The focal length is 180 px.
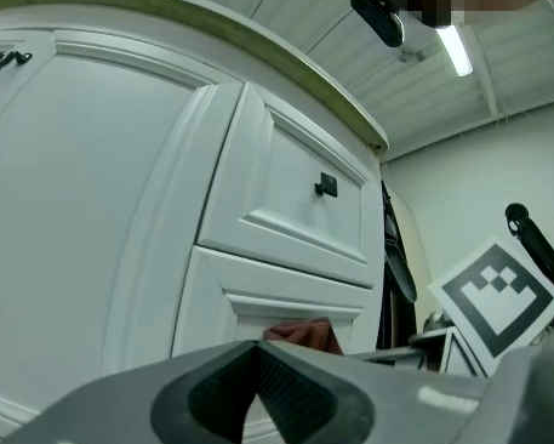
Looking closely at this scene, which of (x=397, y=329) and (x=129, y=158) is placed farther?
(x=397, y=329)

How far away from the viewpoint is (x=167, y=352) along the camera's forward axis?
0.101 metres

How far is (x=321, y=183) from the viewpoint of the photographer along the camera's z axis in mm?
238

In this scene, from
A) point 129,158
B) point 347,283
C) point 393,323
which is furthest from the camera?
point 393,323

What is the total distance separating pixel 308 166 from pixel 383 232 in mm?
225

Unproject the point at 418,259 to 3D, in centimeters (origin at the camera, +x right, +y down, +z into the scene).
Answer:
(157.6, 35.4, 177.2)

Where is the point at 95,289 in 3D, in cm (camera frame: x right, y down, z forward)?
(-12.9, 4.4, 8.7)

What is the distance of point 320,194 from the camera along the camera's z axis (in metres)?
0.257

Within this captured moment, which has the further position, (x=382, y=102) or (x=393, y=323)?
(x=382, y=102)

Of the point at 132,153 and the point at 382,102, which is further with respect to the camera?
the point at 382,102

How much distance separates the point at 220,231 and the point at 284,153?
0.136 meters

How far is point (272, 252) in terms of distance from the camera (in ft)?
0.583

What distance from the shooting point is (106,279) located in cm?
9.4

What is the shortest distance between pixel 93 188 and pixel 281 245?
0.584ft

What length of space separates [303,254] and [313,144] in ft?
0.538

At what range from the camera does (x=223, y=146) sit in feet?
0.586

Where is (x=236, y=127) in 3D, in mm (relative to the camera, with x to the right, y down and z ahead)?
(-41, -104, 189)

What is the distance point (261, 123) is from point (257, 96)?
4.5cm

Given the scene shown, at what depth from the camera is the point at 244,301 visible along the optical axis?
0.147 metres

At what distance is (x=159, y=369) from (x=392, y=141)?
342.5 cm

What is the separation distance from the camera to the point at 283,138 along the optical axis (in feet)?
0.773

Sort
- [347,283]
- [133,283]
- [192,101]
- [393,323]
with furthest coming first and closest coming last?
[393,323] → [347,283] → [192,101] → [133,283]

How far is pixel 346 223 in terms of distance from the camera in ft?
0.908
